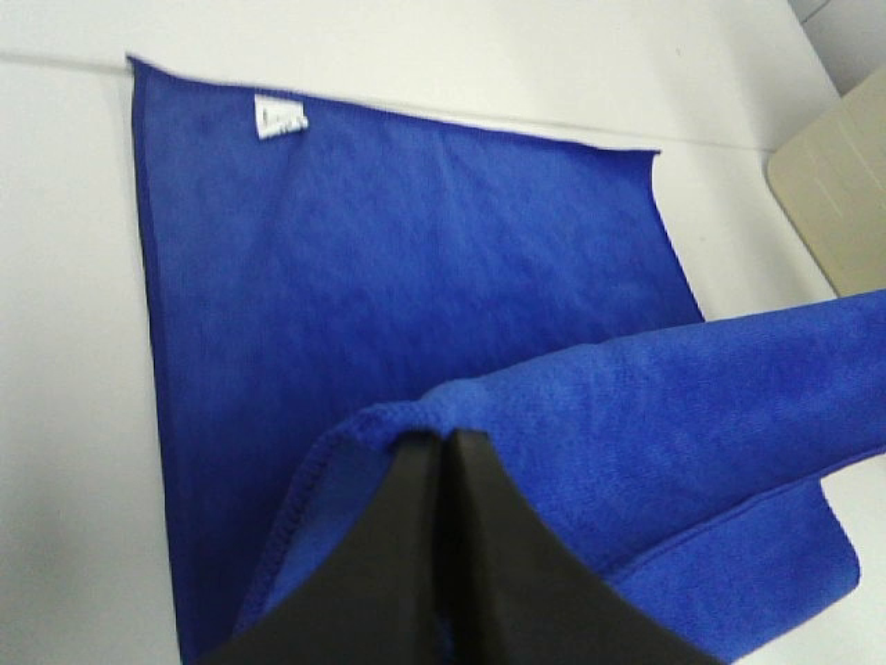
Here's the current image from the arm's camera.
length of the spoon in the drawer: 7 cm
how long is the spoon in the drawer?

the spoon in the drawer is 7 cm long.

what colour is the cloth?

the cloth is blue.

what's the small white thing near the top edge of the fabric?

a tag

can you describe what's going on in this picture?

a piece of cloth is partly spread out on a pale surface, with one part lifted and folded over. dark gripper fingers are at the bottom of the view, up against the fabric. there's also a beige, boxy-looking thing at the right edge.

